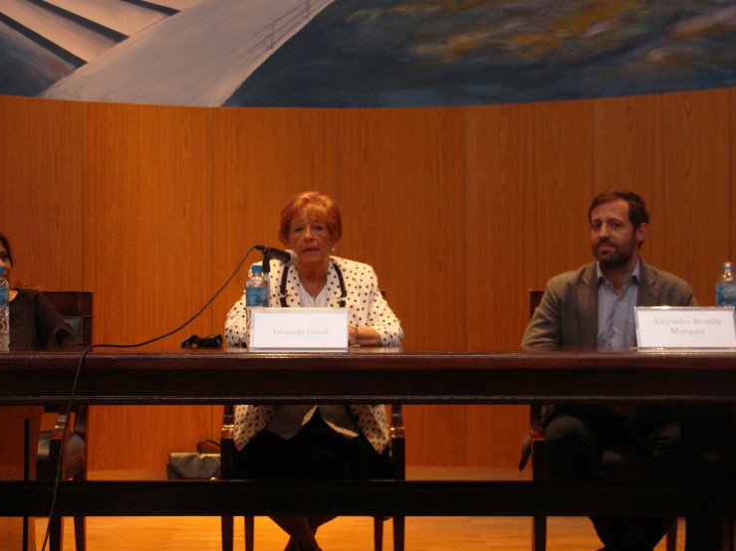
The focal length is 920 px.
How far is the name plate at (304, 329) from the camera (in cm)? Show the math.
Edge pixels: (247, 328), (349, 328)
Real span ≈ 22.5 cm
Span in pixels = 349 − 247 = 102 px
Depth = focal length × real span / span in pixels = 920 × 22.5 / 102 = 202.9 cm
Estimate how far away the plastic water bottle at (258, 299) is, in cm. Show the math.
Edge pixels: (261, 262), (245, 346)
Real span ≈ 23.4 cm
Span in pixels = √((261 − 245)² + (346 − 262)²) = 86 px
Depth = focal length × real span / span in pixels = 920 × 23.4 / 86 = 250.3 cm
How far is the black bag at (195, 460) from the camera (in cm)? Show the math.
Edge pixels: (166, 465), (220, 464)
Real span ≈ 28.1 cm
Span in pixels = √((220 − 166)² + (465 − 464)²) = 54 px
Depth = focal length × real span / span in pixels = 920 × 28.1 / 54 = 478.7 cm
